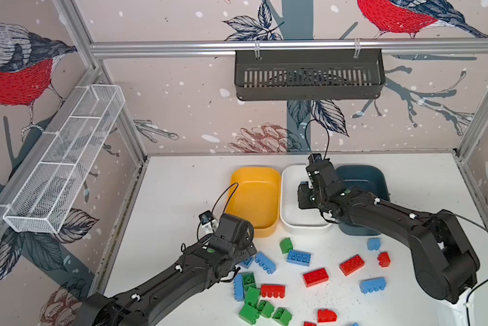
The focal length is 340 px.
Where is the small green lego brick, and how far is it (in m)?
(286, 244), 0.974 m
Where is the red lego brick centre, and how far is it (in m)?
(383, 257), 0.940 m
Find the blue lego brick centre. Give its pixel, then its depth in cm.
(295, 256), 94.9 cm
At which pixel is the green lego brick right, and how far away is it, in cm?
(281, 315), 83.9 cm
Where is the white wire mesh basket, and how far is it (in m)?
(47, 199), 0.718 m
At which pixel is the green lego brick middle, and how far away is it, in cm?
(265, 309), 85.2 cm
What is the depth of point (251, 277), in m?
0.891
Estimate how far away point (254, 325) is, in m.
0.848
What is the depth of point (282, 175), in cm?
108.9
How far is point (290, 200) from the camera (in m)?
1.097
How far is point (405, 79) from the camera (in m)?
1.052
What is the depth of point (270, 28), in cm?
94.1
